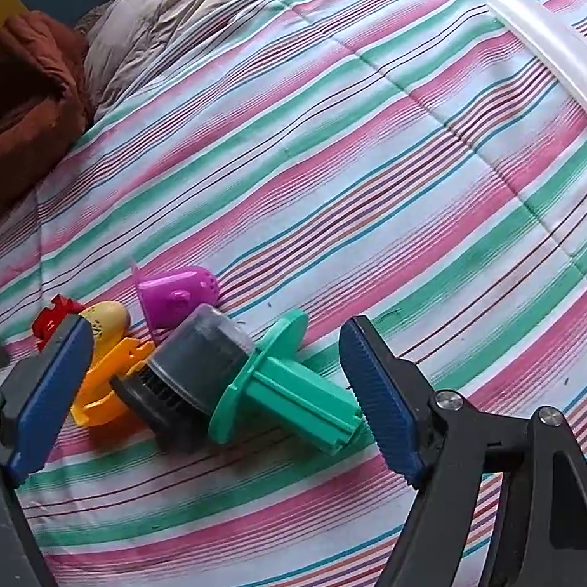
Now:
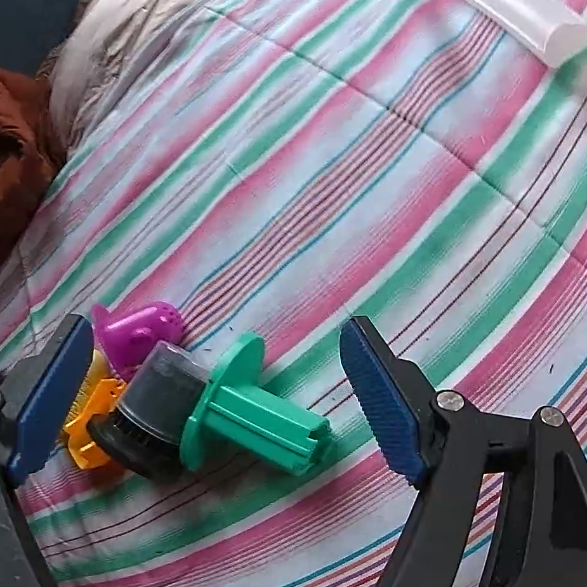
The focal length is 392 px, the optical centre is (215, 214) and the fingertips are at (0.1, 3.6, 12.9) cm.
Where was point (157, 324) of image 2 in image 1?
[195, 289]
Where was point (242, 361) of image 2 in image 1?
[288, 335]
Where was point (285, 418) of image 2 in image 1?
[333, 395]
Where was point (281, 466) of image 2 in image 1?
[322, 443]
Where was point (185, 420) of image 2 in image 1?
[224, 387]
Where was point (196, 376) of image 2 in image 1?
[240, 344]
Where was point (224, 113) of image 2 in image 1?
[282, 98]
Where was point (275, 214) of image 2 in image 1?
[326, 202]
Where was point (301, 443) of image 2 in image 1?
[347, 421]
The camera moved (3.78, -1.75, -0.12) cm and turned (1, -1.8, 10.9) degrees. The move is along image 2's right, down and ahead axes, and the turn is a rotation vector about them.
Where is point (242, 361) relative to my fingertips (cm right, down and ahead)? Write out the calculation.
Same point in image 1: (288, 335)
Lens distortion: small
Corrected for the turn = (288, 335) rotated by (-1, 1.8, -10.9) degrees = (324, 326)
Parallax in x = 324 - 242 = 82 px
Pixels from centre = 324 - 215 = 109 px
Depth = (focal length * move right - pixels from centre * move ahead) / parallax = (392 * 3.78 - 109 * (-0.12)) / 82 = (1481.76 - (-13.08)) / 82 = 1494.84 / 82 = 18.2 cm
Right of the camera ≈ 1.3 cm
Down from the camera ≈ 7.2 cm
From the fingertips = (right, down, depth) - fingertips = (1.3, 7.2, 18.2) - (0.1, 3.6, 12.9) = (1.2, 3.6, 5.3) cm
Between the fingers? no
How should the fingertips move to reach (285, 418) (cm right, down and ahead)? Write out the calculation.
Same point in image 1: (333, 395)
Lens distortion: too large to triangulate
Depth ≈ 14.3 cm
Right of the camera ≈ 2.9 cm
Down from the camera ≈ 8.4 cm
From the fingertips = (right, down, depth) - fingertips = (2.9, 8.4, 14.3) - (0.1, 3.6, 12.9) = (2.8, 4.8, 1.4) cm
Between the fingers? no
